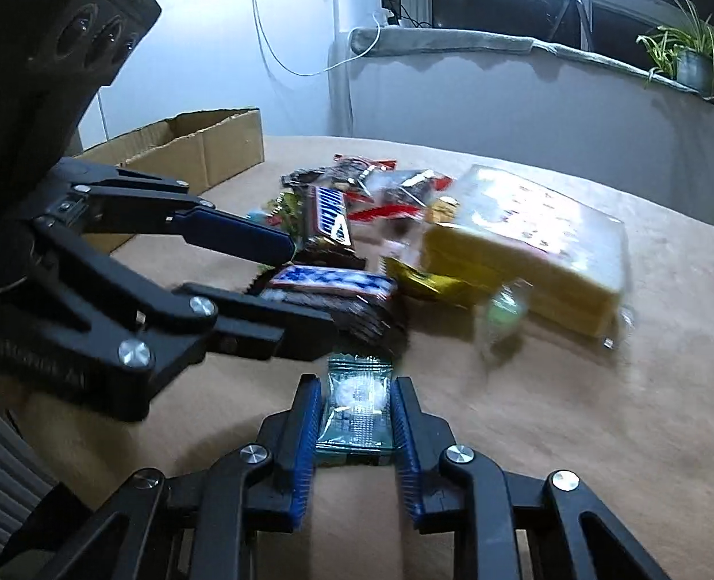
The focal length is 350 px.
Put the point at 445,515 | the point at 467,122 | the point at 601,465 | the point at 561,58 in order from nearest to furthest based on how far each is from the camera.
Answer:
the point at 445,515 < the point at 601,465 < the point at 561,58 < the point at 467,122

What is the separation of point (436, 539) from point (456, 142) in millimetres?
824

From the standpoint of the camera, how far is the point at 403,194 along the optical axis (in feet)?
0.72

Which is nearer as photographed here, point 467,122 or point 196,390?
point 196,390

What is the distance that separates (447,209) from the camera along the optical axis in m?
0.17

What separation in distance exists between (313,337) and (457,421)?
60 mm

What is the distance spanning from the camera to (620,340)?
5.67 inches

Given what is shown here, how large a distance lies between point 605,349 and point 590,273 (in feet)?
0.13

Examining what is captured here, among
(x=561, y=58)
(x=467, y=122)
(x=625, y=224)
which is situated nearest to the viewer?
(x=625, y=224)

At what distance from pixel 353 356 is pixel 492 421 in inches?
2.31

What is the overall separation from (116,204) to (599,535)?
177 millimetres

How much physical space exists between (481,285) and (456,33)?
2.426ft

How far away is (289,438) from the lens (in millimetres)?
75

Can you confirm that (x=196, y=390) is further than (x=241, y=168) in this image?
No

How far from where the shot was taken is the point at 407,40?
665mm

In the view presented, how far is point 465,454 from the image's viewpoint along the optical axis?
6.9 centimetres

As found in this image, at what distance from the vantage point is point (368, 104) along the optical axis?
2.614 ft

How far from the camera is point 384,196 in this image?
0.725ft

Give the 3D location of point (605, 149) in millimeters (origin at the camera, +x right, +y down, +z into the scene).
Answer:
(554, -317, 605)

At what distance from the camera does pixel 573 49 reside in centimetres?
52.4

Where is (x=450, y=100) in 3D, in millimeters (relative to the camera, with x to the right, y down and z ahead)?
(216, -433, 711)

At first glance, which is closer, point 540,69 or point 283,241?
point 283,241

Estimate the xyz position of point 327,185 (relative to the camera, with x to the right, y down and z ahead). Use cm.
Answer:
(-2.2, -7.9, 26.0)
